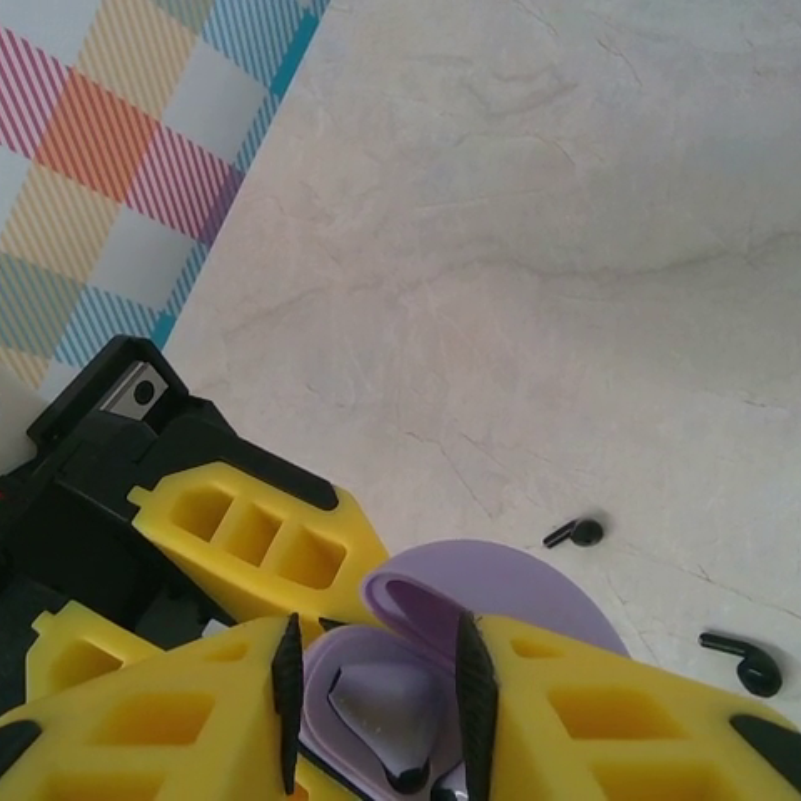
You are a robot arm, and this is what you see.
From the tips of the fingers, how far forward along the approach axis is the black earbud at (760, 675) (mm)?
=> Approx. 115 millimetres.
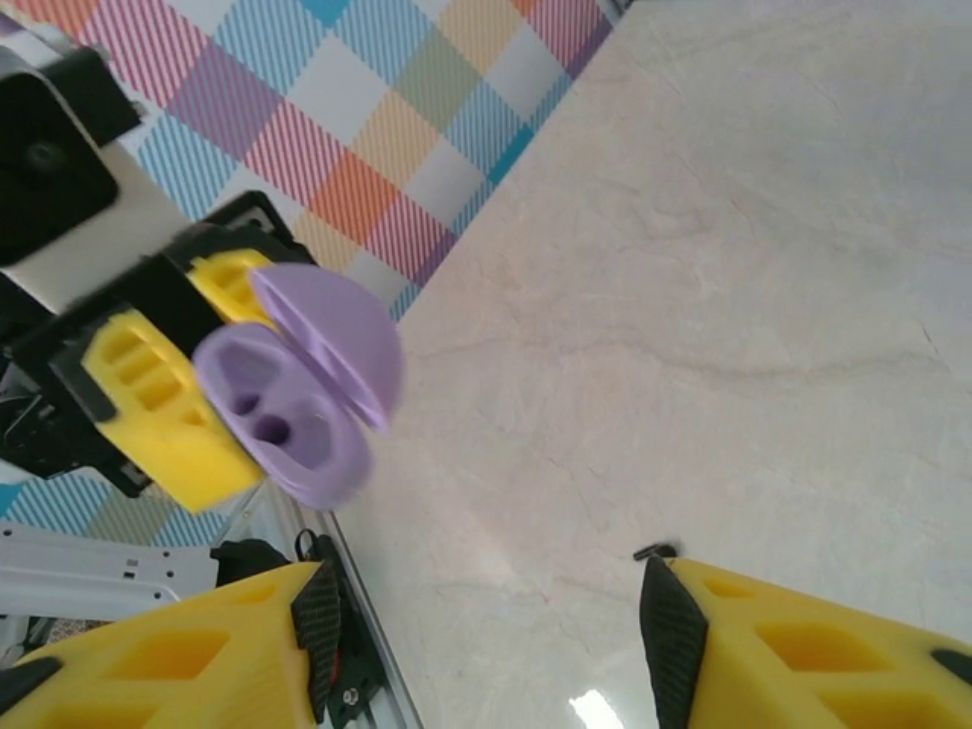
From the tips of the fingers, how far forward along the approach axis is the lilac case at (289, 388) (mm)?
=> Approx. 44 millimetres.
